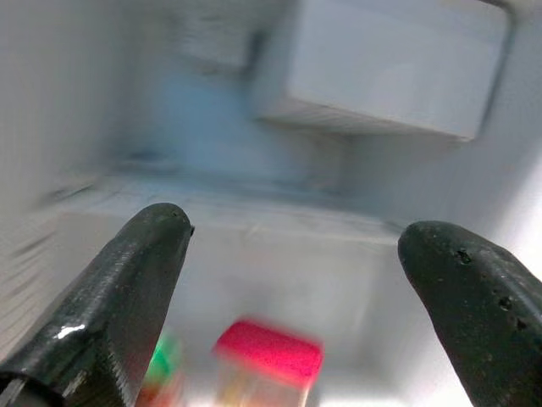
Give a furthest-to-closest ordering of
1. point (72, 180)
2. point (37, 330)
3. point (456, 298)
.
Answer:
point (72, 180) → point (456, 298) → point (37, 330)

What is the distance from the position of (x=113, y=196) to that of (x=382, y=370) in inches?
13.23

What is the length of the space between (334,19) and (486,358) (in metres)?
0.25

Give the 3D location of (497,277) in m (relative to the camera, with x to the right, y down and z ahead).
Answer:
(0.044, 0.015, 0.067)

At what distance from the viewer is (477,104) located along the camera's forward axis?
0.950 feet

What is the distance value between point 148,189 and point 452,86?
29.5 centimetres

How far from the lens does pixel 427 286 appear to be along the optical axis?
87mm

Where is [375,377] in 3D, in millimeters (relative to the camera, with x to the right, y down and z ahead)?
(117, 202, 386)

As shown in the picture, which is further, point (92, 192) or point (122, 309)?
point (92, 192)

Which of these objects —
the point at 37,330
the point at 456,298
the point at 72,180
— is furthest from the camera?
the point at 72,180

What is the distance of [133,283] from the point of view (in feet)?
0.21

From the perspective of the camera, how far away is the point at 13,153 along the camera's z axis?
0.18 m

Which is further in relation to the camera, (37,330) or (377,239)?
(377,239)

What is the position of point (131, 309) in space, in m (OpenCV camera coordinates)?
(-0.026, 0.021, 0.064)

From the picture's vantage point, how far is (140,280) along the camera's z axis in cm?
6.7

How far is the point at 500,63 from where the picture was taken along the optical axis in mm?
284

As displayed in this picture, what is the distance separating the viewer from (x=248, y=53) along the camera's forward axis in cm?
43.7

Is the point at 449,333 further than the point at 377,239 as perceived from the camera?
No

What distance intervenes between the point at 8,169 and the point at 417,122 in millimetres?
285

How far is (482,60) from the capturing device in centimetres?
28.1

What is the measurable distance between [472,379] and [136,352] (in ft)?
0.23

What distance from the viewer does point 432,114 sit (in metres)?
0.29

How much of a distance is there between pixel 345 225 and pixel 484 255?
0.30m
